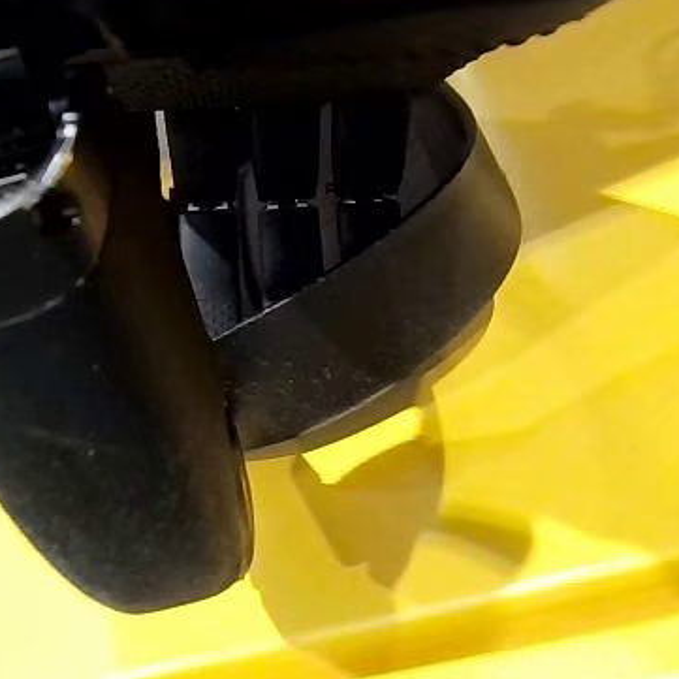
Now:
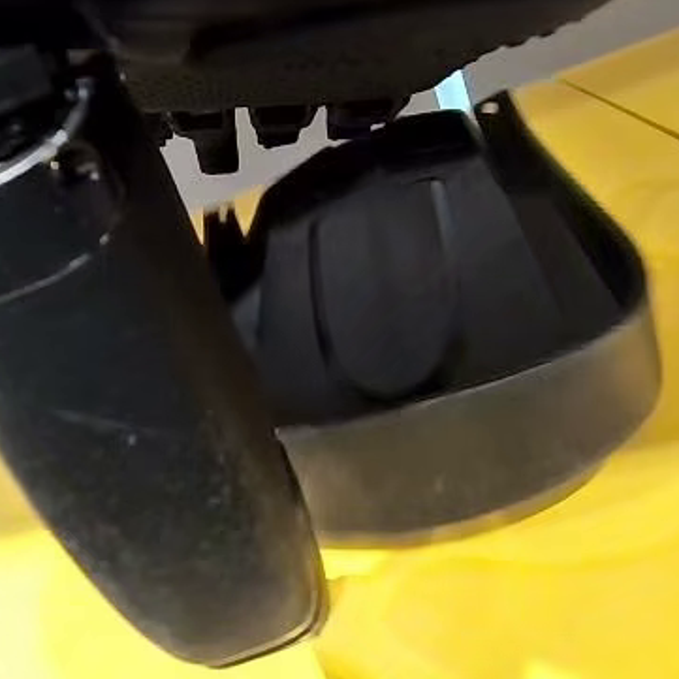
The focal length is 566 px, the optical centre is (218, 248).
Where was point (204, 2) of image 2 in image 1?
on the gripper
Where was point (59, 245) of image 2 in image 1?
on the gripper
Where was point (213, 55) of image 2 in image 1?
on the gripper
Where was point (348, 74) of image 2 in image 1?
on the gripper
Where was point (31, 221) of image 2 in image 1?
on the gripper
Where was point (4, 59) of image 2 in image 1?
on the gripper
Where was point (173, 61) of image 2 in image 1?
on the gripper
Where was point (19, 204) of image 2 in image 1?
on the gripper
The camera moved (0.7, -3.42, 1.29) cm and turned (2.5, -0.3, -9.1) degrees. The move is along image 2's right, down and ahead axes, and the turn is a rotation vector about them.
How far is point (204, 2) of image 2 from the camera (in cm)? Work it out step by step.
Match in image 1: it moves with the camera, so can't triangulate
Depth ≈ 5.4 cm
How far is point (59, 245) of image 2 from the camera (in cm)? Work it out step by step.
Match in image 1: it moves with the camera, so can't triangulate
Depth ≈ 5.3 cm
